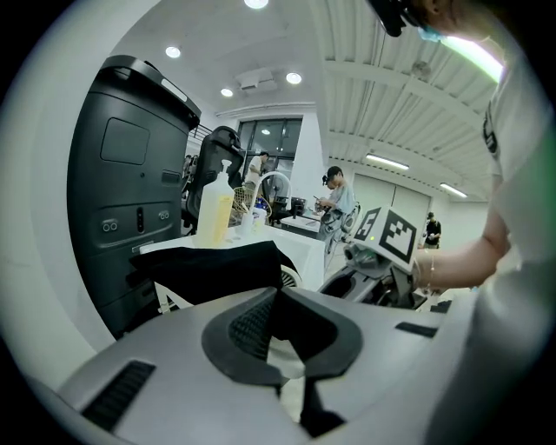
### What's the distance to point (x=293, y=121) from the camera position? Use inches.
approx. 188.6 inches

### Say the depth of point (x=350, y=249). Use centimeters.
approx. 18.3 centimeters

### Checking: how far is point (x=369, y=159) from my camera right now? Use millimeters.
approx. 3552 millimeters

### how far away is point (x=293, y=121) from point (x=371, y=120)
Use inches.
approx. 155.5 inches

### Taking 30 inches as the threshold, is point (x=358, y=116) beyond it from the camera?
yep

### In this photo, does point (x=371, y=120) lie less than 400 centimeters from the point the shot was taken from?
yep

